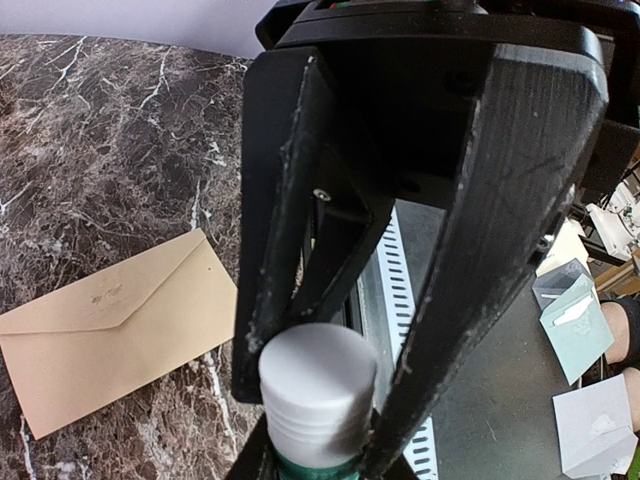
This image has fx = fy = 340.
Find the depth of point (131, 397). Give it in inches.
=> I'd estimate 8.7 in.
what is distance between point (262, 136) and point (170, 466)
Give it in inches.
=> The distance is about 9.9 in.
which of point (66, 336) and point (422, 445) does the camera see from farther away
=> Looks like point (422, 445).
